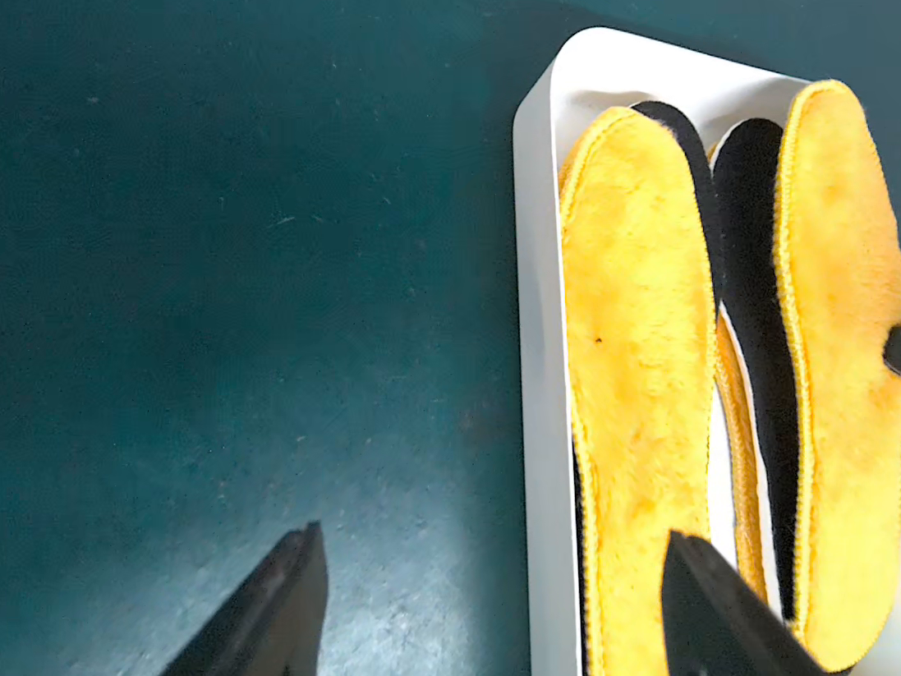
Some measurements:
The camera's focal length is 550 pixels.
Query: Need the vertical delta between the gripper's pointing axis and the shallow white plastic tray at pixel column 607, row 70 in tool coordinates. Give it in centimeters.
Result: Up by 5.2 centimeters.
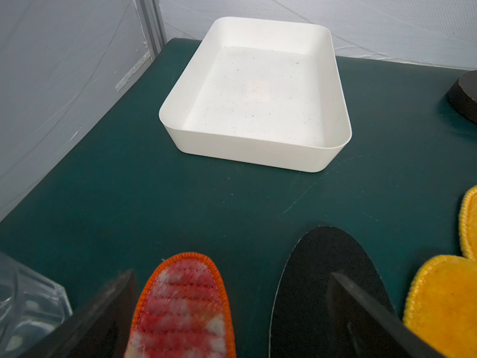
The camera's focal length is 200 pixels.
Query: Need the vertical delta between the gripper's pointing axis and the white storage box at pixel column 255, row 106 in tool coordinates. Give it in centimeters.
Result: Up by 4.0 centimeters.
